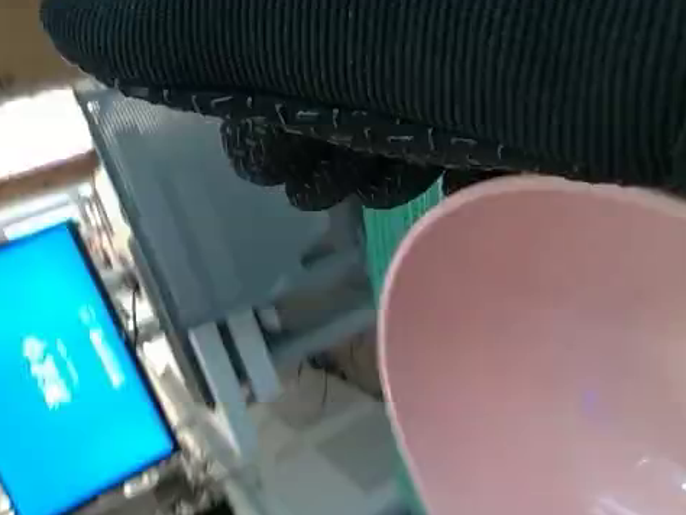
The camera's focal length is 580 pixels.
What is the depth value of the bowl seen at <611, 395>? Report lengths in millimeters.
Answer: 155 millimetres
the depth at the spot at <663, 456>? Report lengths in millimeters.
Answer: 153 millimetres
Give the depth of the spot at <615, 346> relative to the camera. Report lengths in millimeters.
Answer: 147 millimetres
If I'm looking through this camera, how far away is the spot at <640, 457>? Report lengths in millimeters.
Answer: 156 millimetres
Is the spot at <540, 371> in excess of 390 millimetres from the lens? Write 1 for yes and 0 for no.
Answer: 0
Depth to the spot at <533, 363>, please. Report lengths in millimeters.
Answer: 156 millimetres
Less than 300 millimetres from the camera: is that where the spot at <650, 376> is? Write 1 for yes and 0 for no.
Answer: 1
